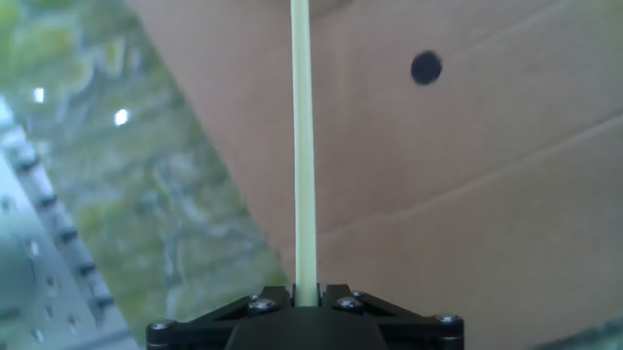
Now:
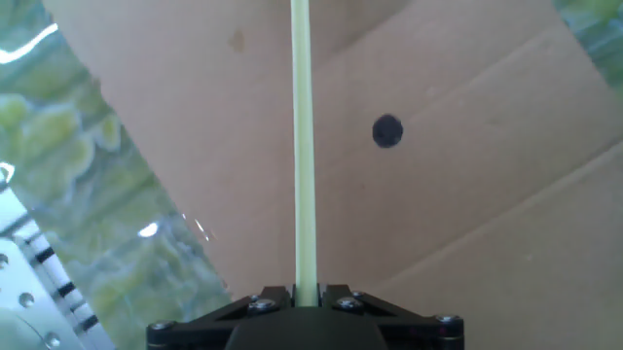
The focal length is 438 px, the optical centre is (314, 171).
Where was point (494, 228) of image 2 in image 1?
[480, 275]
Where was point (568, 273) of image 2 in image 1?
[527, 330]
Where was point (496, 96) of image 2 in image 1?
[533, 158]
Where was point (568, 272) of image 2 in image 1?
[528, 330]
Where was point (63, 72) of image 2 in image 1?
out of view
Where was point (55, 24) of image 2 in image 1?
out of view
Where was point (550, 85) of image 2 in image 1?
[588, 164]
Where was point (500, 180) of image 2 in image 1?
[503, 235]
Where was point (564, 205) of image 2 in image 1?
[550, 275]
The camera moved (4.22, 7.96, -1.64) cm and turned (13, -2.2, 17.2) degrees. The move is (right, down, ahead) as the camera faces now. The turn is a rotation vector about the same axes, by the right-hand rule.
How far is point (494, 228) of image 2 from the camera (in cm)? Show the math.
Same point in image 1: (480, 275)
Lens distortion: small
Without the rotation = (480, 275) rotated by (-13, 2.2, -17.2) degrees = (553, 325)
Shift in y = 325 - 228 = 97 px
Pixels from centre = 325 - 171 = 154 px
Depth = (focal length * move down - pixels from centre * move ahead) / shift = (438 * 7.96 - 154 * (-1.64)) / 97 = (3486.48 - (-252.56)) / 97 = 3739.04 / 97 = 38.5 cm
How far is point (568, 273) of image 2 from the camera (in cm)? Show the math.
Same point in image 1: (527, 330)
Lens distortion: small
Without the rotation = (527, 330) rotated by (-13, 2.2, -17.2) degrees = (629, 372)
Shift in y = 372 - 273 = 99 px
Pixels from centre = 372 - 171 = 201 px
Depth = (focal length * move down - pixels from centre * move ahead) / shift = (438 * 7.96 - 201 * (-1.64)) / 99 = (3486.48 - (-329.64)) / 99 = 3816.12 / 99 = 38.5 cm
